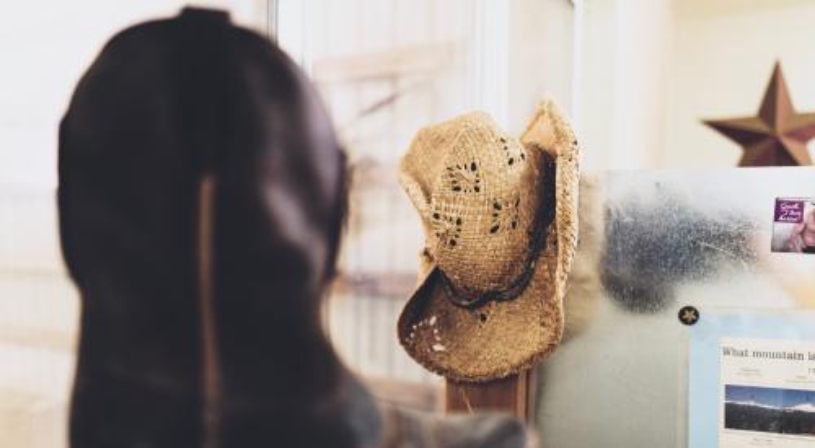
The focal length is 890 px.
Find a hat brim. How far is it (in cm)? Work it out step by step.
Pixel: (484, 326)
Opposite edges: (403, 346), (561, 308)
Size in the image = √((561 − 403)² + (346 − 308)²) = 163 px
True size ≈ 19.2 cm
Distance from the camera = focal length × true size ÷ size in the image = 890 × 19.2 ÷ 163 = 104.8 cm
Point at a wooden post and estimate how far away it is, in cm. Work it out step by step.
Pixel: (494, 396)
Opposite edges: (445, 396), (533, 395)
Size in the image = √((533 − 445)² + (396 − 395)²) = 88 px
True size ≈ 10.6 cm
Distance from the camera = focal length × true size ÷ size in the image = 890 × 10.6 ÷ 88 = 107.2 cm
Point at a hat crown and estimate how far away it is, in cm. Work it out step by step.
Pixel: (475, 199)
Opposite edges: (457, 118), (494, 289)
Size in the image = √((494 − 457)² + (289 − 118)²) = 175 px
True size ≈ 19.4 cm
Distance from the camera = focal length × true size ÷ size in the image = 890 × 19.4 ÷ 175 = 98.7 cm
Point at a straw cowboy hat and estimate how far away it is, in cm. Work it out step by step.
Pixel: (489, 241)
Opposite edges: (473, 378), (493, 121)
Size in the image = √((493 − 473)² + (378 − 121)²) = 258 px
True size ≈ 29.5 cm
Distance from the camera = focal length × true size ÷ size in the image = 890 × 29.5 ÷ 258 = 101.8 cm
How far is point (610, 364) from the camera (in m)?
1.155
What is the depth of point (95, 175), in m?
0.581
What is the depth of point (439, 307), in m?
1.094
